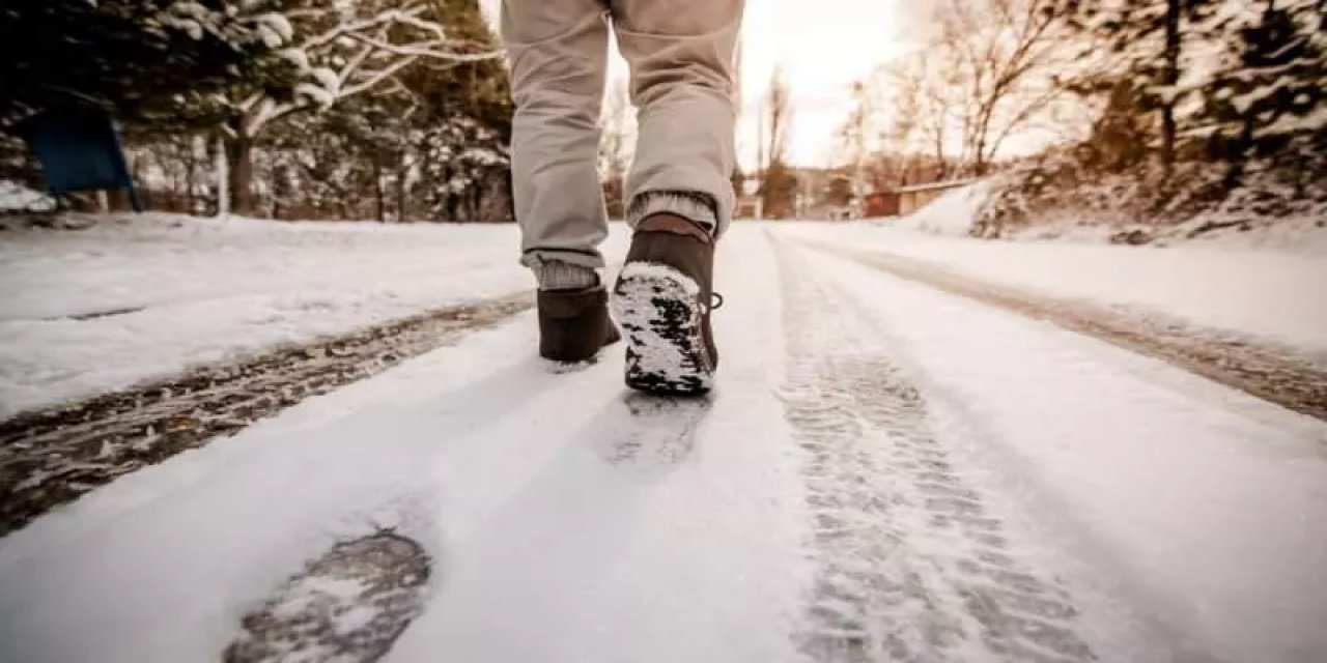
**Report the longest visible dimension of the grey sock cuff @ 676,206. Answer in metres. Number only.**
0.110

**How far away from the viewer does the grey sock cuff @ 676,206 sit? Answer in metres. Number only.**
0.899

